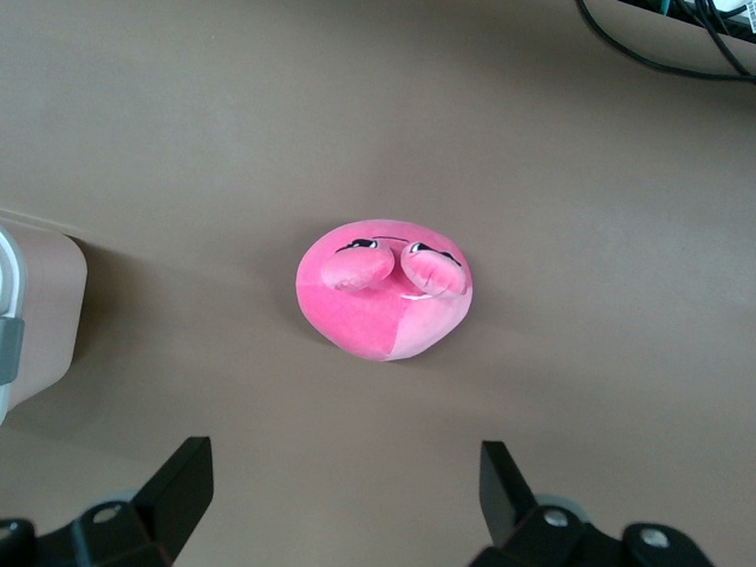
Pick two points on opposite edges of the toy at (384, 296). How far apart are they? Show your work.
Real size ≈ 15.0 cm
Edges: (384, 220), (384, 359)
Size in the image = 359 - 220 = 139 px
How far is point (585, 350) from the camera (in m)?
0.561
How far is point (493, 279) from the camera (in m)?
0.554
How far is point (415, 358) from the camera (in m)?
0.566
